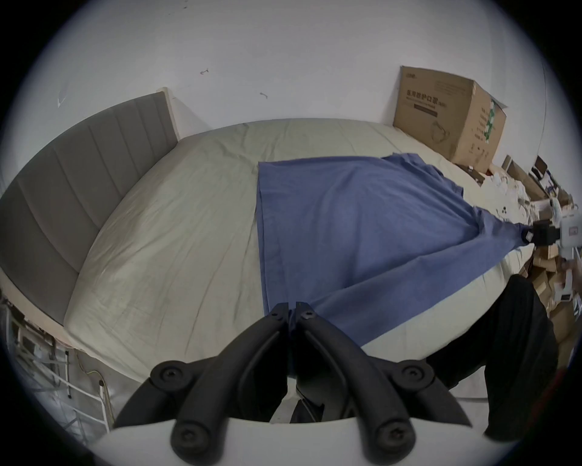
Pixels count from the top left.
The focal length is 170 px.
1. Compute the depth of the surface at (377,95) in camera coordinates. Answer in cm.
82.3
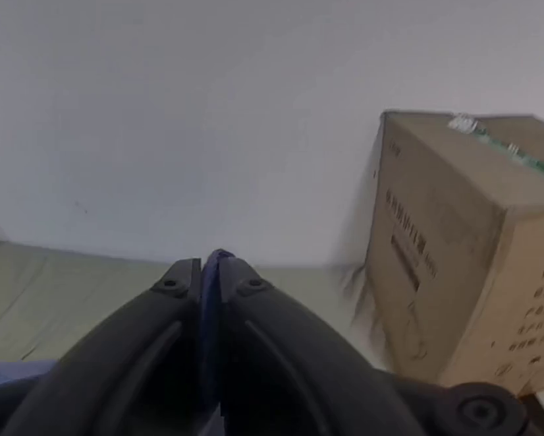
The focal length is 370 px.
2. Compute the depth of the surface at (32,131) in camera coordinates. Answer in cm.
99.9
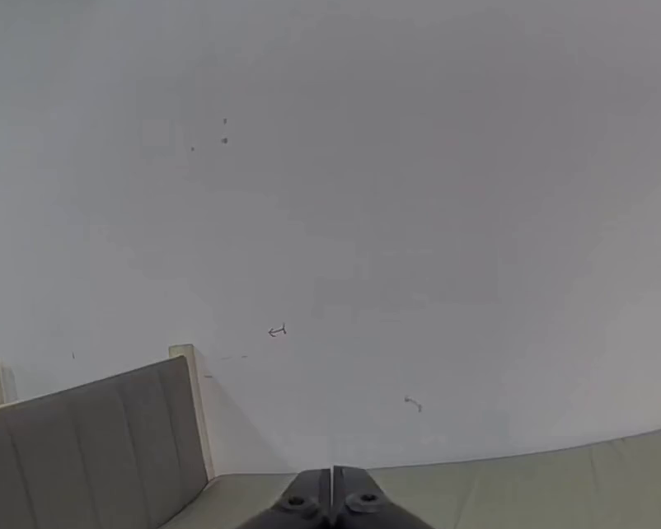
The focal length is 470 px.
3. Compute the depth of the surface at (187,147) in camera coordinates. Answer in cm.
129.7
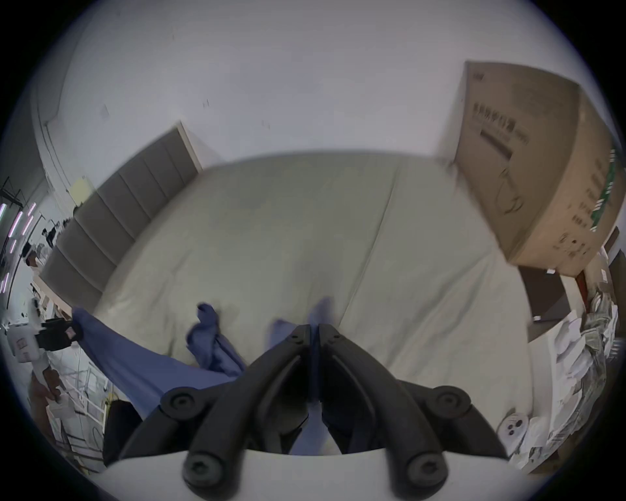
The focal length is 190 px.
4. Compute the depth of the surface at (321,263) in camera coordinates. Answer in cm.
39.9
